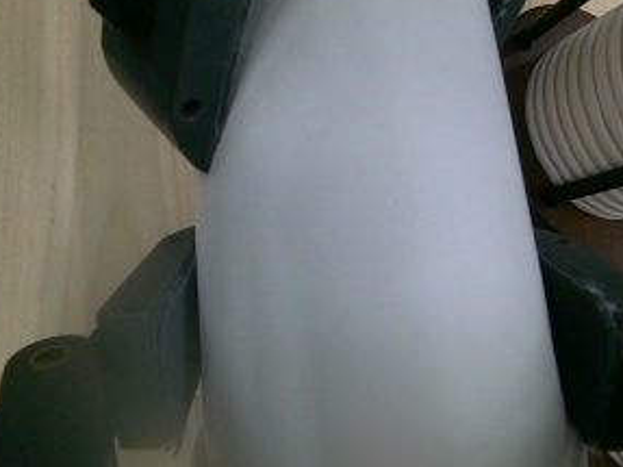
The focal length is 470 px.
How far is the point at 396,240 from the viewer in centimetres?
6.3

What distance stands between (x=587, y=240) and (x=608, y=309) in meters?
0.131

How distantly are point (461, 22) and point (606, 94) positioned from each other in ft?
0.349

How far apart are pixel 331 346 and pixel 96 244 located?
94 millimetres

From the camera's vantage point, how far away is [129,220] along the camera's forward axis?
136 mm

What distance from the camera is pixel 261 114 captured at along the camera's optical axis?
0.067 m

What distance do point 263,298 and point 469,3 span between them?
0.180 feet

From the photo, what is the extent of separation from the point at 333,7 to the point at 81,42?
0.106 meters

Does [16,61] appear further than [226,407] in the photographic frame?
Yes

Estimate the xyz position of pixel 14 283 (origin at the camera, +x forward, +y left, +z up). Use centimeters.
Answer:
(12.4, 7.7, -1.3)

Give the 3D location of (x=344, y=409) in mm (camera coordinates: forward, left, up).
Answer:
(62, -4, -23)

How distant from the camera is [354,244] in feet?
0.208

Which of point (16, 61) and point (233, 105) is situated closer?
point (233, 105)

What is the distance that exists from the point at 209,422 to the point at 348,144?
1.88 inches

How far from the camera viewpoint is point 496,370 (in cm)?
6.5

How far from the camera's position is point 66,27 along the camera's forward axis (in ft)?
0.456

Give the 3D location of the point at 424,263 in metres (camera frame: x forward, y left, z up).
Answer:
(0.063, -0.015, -0.004)

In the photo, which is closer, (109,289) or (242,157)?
(242,157)

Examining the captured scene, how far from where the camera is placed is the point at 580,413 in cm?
7.1

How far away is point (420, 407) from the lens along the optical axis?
0.061 metres

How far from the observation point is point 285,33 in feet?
0.218
